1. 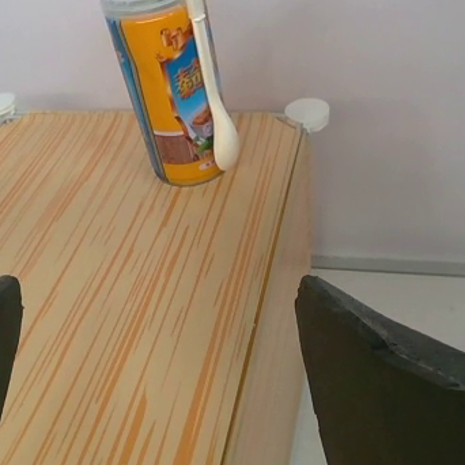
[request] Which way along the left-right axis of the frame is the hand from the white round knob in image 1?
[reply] left
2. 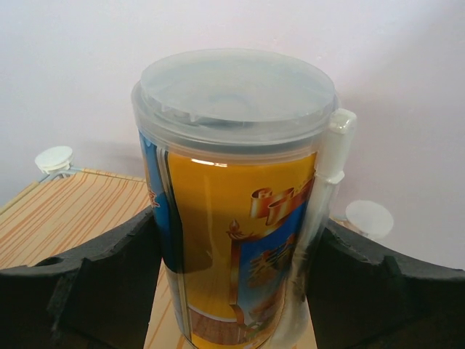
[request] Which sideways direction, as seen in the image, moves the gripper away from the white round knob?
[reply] right
